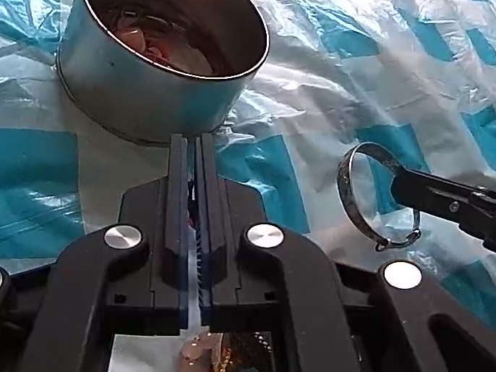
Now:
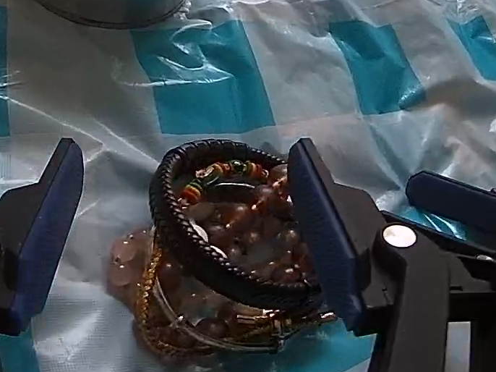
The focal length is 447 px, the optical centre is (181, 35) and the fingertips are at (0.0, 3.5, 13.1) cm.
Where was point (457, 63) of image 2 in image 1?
[468, 158]
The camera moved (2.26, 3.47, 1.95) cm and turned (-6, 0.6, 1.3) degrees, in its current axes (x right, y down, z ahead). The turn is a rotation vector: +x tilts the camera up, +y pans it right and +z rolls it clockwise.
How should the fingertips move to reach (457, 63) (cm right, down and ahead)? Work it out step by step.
Match in image 1: (468, 158)
Lens distortion: too large to triangulate
Depth ≈ 23.9 cm
Right of the camera ≈ 17.1 cm
Down from the camera ≈ 1.7 cm
From the fingertips = (right, down, depth) − fingertips = (17.1, 1.7, 23.9) − (0.0, 3.5, 13.1) = (17.1, -1.8, 10.8) cm
Between the fingers? no
